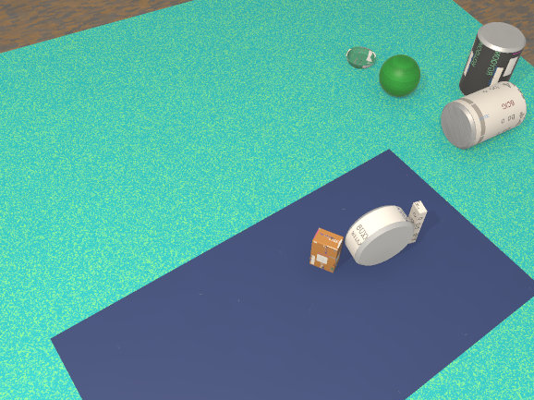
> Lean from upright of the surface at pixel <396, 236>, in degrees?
0 deg
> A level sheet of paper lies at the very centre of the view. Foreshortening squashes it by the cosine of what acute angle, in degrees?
38 deg
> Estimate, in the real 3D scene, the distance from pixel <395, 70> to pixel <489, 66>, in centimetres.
14.3 cm
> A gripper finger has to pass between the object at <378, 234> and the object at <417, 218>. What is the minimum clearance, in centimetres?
0.8 cm
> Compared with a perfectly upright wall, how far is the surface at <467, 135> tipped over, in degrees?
0 deg
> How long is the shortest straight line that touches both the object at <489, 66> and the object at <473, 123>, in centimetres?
0.5 cm
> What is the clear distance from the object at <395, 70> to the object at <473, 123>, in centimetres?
6.7 cm
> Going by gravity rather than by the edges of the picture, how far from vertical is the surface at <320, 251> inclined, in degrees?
0 deg
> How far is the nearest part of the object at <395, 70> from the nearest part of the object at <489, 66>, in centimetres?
7.6 cm
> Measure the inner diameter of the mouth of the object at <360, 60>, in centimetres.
4.8 cm
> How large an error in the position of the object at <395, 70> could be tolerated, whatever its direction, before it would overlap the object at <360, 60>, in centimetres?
3.7 cm
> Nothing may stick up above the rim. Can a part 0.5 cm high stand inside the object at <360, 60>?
yes
